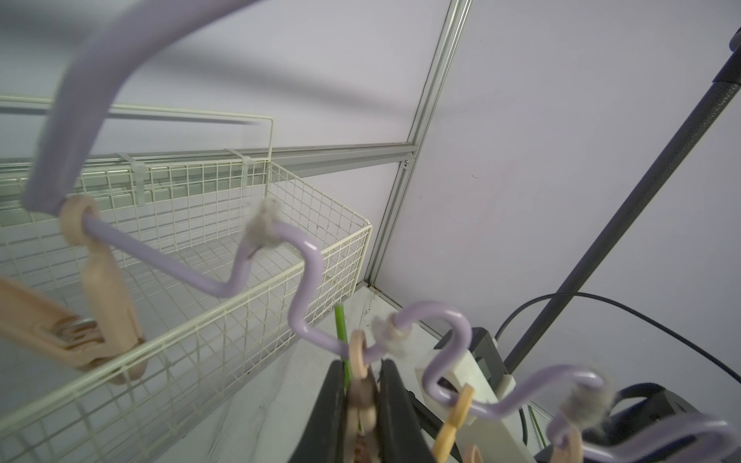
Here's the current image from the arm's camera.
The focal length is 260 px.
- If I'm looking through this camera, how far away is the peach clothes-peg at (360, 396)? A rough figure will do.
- The camera is 76 mm from the peach clothes-peg at (360, 396).
